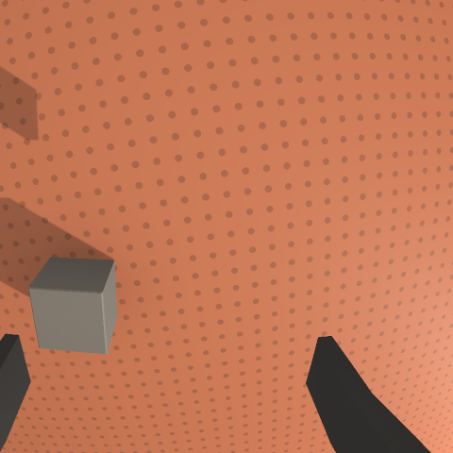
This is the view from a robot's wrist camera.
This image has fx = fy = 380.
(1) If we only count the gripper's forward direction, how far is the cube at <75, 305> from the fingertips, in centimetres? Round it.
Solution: about 4 cm
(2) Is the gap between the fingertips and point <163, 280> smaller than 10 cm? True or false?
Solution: true
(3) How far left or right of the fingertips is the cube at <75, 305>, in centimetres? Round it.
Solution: 4 cm left
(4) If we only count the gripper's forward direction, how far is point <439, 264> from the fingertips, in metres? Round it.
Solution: about 0.07 m
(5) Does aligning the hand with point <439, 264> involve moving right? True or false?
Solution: true
